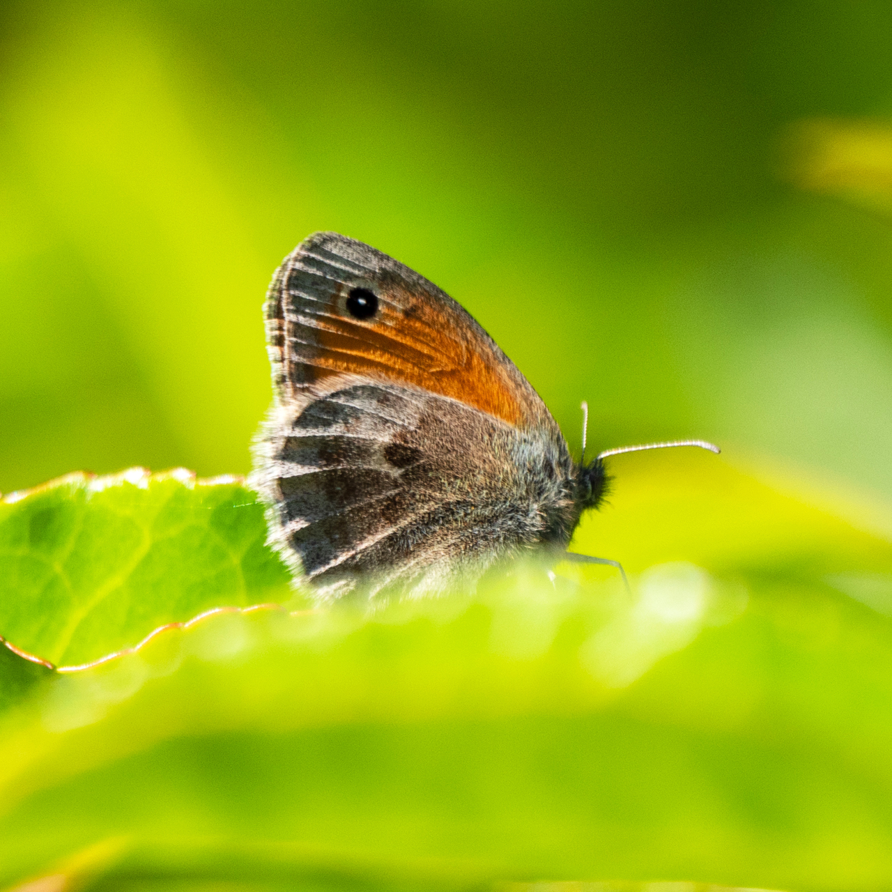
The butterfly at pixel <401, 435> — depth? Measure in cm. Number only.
8.0
